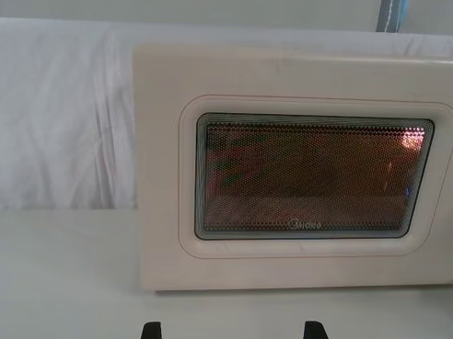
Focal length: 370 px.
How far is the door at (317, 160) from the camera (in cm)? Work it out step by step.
True size ≈ 23.0 cm
Edges: (316, 56), (320, 286)
Size in the image = √((320 - 316)² + (286 - 56)²) = 230 px
Depth = focal length × true size / size in the image = 370 × 23.0 / 230 = 37.0 cm
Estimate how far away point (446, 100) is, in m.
0.328
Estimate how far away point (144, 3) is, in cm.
80.4
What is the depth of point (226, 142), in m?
0.326
